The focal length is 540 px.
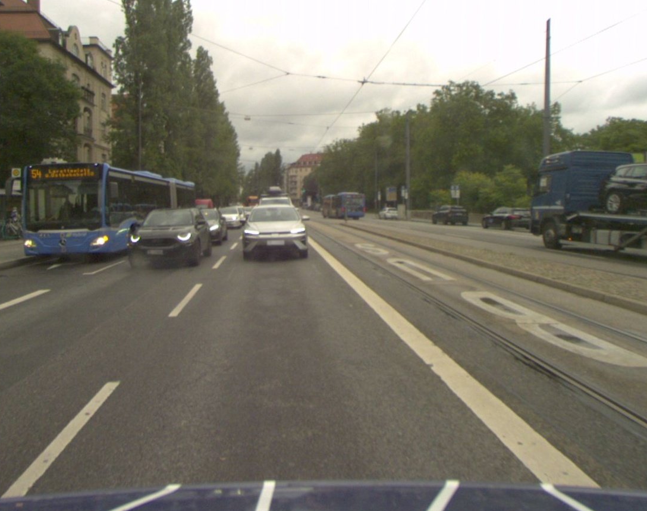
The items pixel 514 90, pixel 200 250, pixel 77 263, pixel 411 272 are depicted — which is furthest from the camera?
pixel 514 90

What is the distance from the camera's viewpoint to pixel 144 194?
72.8 feet

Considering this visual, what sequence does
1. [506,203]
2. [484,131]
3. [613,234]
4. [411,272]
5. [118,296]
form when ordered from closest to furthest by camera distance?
[118,296] → [411,272] → [613,234] → [506,203] → [484,131]

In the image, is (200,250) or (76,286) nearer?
(76,286)

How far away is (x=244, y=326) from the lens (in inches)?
291

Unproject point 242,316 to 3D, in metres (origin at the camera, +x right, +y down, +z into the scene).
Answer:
(-1.25, 0.89, 8.04)

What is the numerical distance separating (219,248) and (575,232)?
11.7m

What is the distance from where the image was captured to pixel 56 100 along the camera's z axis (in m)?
38.5

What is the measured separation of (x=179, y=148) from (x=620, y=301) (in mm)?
52264

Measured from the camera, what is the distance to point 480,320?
25.0 feet

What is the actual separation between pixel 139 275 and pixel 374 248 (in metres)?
8.44

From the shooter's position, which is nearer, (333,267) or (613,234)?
(333,267)

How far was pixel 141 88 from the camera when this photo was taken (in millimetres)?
47054

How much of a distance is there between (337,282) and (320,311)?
2892 millimetres

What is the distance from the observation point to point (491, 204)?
156 ft

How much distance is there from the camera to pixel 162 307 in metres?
8.86

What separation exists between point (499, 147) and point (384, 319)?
74.9 meters

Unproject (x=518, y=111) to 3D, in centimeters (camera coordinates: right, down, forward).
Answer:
(2573, -1949, 7453)

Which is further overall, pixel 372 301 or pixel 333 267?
pixel 333 267

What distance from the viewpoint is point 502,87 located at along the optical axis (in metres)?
70.9

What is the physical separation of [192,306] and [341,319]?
8.44ft

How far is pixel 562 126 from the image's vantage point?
74.5 m

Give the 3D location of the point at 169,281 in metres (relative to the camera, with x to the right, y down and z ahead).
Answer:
(-3.45, 0.56, 11.71)
